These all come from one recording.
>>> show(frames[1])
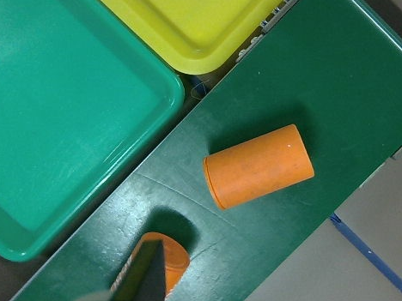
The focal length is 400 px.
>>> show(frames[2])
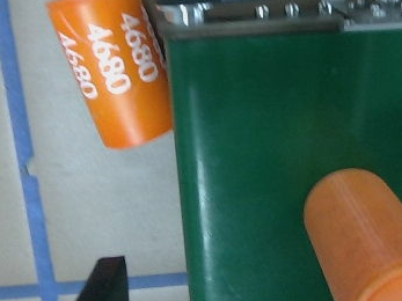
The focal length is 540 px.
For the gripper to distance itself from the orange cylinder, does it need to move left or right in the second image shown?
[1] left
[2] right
[1] left
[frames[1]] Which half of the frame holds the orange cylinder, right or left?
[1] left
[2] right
[2] right
